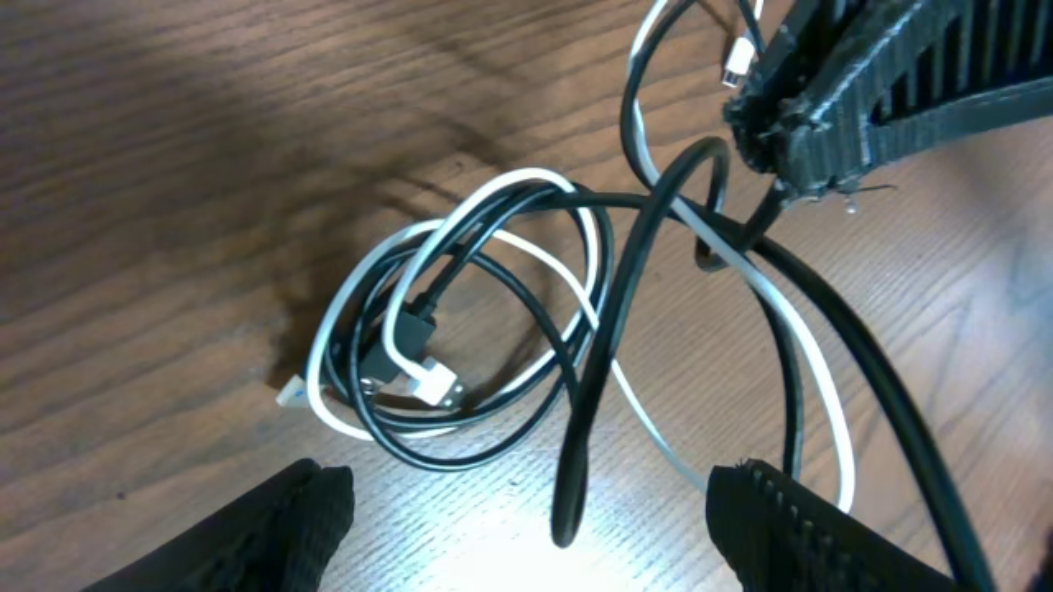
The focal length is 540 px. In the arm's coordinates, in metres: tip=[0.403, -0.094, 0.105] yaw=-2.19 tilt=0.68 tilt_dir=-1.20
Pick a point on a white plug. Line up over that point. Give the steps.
White plug: pixel (436, 385)
Spot straight below the gripper: (406, 416)
Offset right in the image ≈ 0.010 m
Offset up in the image ≈ 0.011 m
Image right, in the arm's axes = (cos(yaw), sin(yaw)) = (cos(-2.19), sin(-2.19)) = (-0.580, -0.814)
Image up, in the arm's axes = (-sin(yaw), cos(yaw)) = (0.814, -0.580)
Move = offset right × image right + offset up × image up = 0.010 × (-0.580, -0.814) + 0.011 × (0.814, -0.580) = (0.003, -0.015) m
Goal = tip + move = (0.403, -0.094) + (0.003, -0.015) = (0.406, -0.109) m
Distance to move = √(0.003² + (-0.015)²) = 0.015 m
Lined up already (within 0.02 m)? 0.015 < 0.02, so yes
